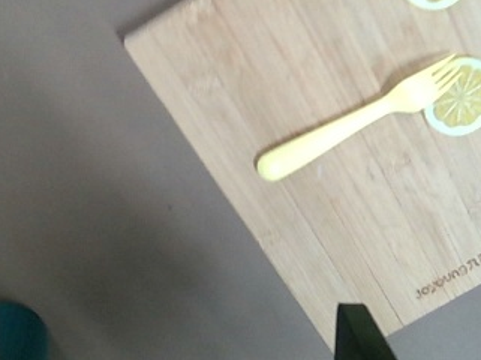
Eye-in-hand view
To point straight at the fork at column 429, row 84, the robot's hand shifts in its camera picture up.
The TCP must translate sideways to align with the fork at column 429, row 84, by 17cm to the right.
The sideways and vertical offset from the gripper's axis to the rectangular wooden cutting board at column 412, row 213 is 17cm to the right and 4cm down.
